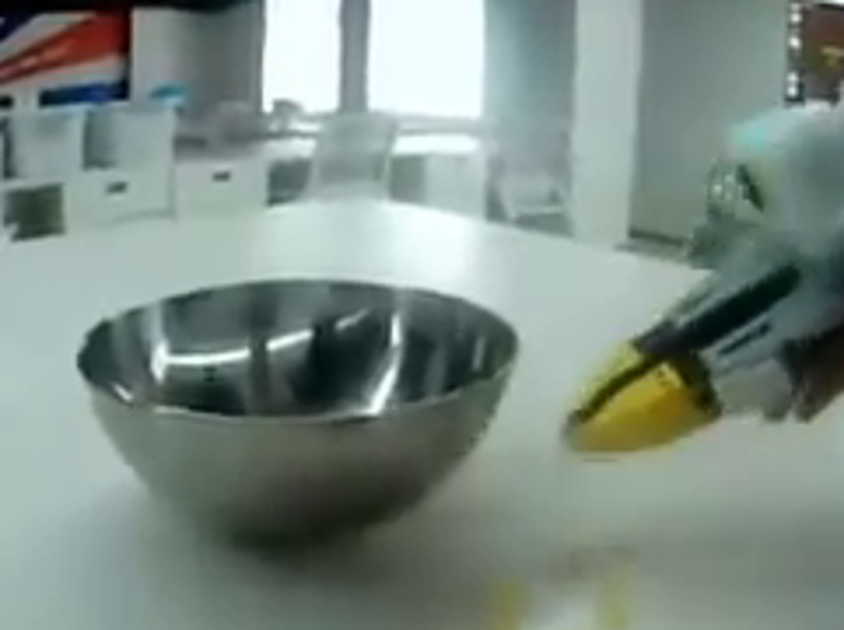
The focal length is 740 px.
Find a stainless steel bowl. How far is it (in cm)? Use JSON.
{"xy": [309, 432], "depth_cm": 24.4}
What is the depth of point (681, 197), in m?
5.041
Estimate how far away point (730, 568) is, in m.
0.307
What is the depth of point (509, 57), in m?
4.700
